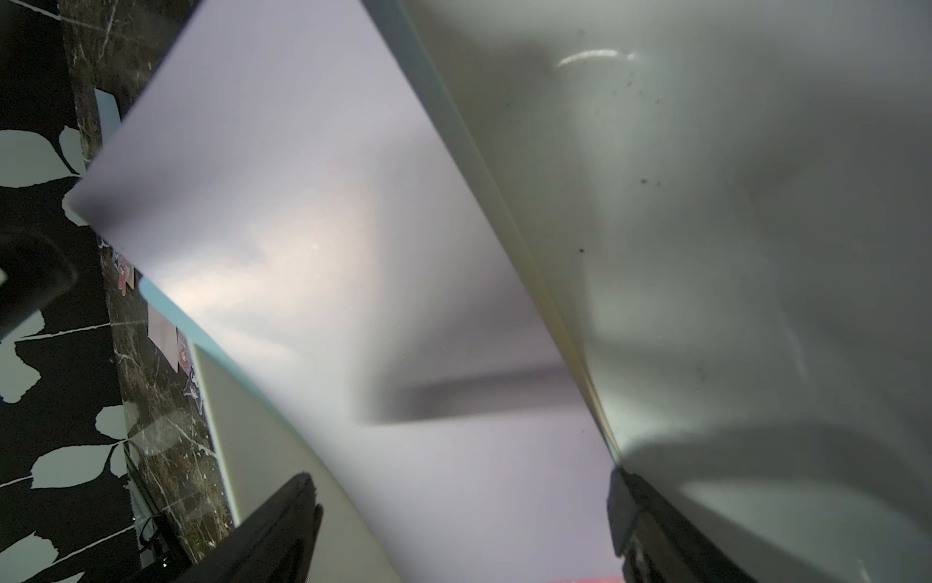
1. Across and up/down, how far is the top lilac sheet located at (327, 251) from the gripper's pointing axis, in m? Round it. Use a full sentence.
It's 0.04 m to the left and 0.06 m up in the gripper's frame.
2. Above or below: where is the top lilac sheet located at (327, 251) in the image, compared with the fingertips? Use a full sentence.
In the image, the top lilac sheet located at (327, 251) is above the fingertips.
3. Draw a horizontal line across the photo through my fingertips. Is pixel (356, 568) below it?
Yes.
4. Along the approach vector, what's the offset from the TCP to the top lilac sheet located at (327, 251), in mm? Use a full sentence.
The approach-axis offset between the TCP and the top lilac sheet located at (327, 251) is 21 mm.
